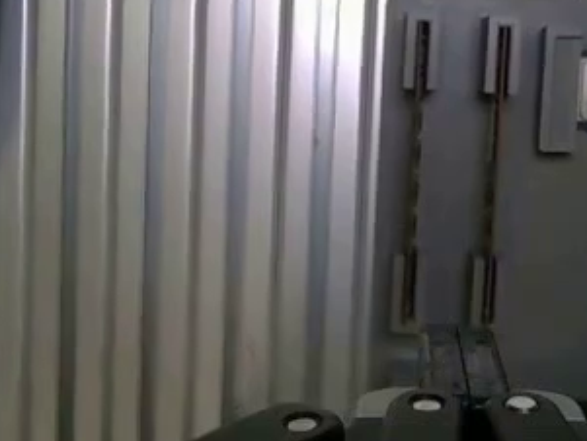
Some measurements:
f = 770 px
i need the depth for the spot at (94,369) Along the camera's viewing axis, the spot at (94,369) is 400 mm out.
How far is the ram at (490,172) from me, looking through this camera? The camera sees the ram at (490,172) at a depth of 351 mm.
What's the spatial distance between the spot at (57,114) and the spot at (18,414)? The segment joining the spot at (57,114) and the spot at (18,414) has a length of 150 mm.
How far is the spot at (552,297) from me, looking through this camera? The distance between the lens and the spot at (552,297) is 361 mm.
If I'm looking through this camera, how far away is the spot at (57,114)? Along the camera's viewing axis, the spot at (57,114) is 380 mm out.
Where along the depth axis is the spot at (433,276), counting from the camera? The distance from the camera to the spot at (433,276) is 366 mm.
